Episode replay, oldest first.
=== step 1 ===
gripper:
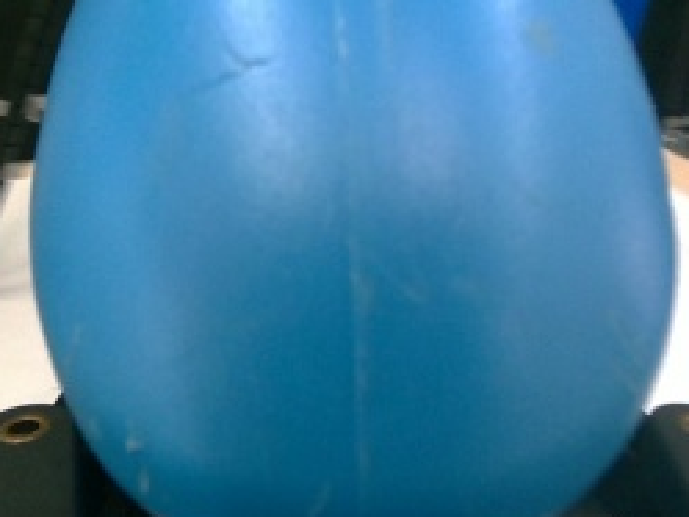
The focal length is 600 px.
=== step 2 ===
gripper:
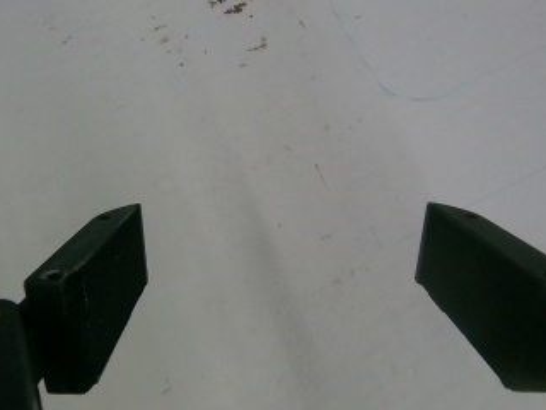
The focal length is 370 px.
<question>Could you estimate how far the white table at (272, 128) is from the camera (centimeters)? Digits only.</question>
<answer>24.0</answer>
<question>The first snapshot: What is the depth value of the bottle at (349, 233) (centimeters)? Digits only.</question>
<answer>5.1</answer>
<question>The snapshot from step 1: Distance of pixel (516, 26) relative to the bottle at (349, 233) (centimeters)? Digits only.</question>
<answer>2.3</answer>
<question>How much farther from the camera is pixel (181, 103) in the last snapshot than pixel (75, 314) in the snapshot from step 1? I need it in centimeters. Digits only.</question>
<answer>18.2</answer>
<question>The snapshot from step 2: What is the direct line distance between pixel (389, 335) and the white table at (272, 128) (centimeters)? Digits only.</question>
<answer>14.4</answer>
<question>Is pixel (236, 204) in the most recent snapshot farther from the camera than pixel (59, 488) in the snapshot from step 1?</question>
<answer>Yes.</answer>
